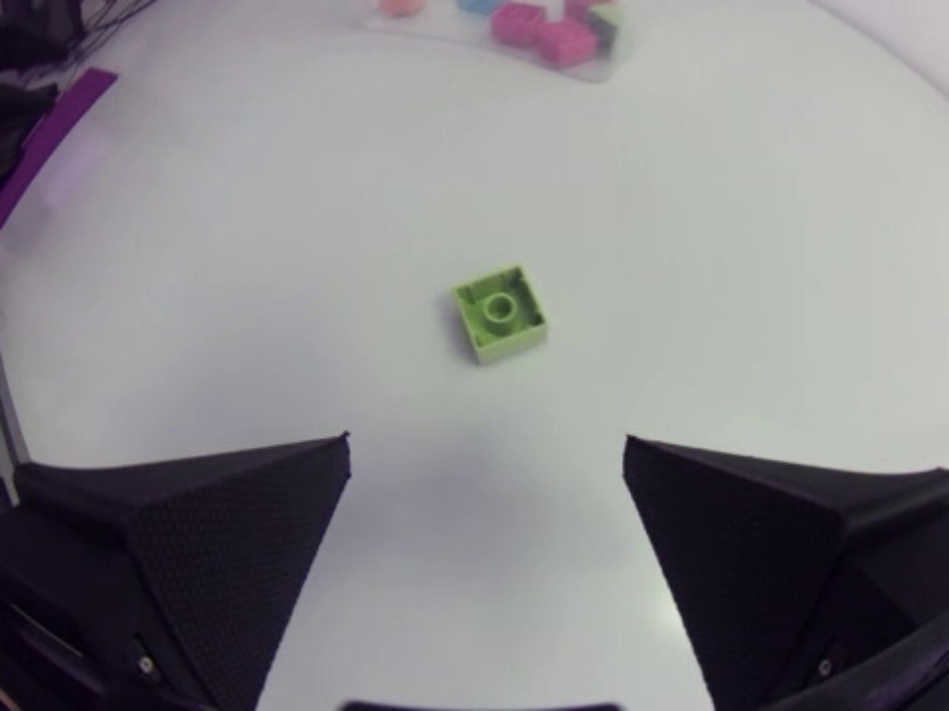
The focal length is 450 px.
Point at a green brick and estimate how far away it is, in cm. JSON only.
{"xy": [499, 307], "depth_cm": 20.2}
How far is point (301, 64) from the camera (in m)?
0.31
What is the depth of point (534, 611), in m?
0.16
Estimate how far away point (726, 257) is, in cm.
21.4
